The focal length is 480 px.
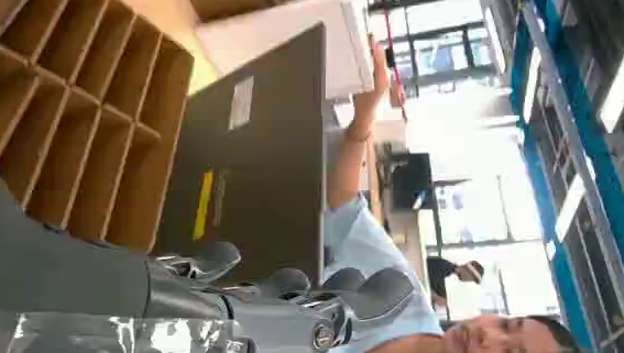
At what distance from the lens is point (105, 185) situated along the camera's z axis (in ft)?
1.073

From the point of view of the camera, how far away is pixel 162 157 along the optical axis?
1.202 feet

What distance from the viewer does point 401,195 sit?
3474mm

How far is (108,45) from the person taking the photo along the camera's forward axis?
0.361 metres

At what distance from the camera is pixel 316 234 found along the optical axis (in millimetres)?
386

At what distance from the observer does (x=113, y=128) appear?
1.141 feet

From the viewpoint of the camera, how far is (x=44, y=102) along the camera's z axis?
1.013 feet

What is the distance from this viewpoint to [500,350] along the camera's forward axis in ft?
2.550

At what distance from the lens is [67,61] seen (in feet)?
1.075
